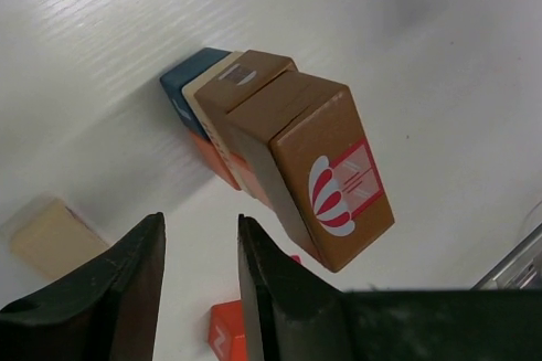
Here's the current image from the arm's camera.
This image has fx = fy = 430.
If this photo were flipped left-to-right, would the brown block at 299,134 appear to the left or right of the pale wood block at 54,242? left
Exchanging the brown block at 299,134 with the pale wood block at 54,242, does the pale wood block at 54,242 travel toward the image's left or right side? right
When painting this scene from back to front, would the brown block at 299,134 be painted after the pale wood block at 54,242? yes
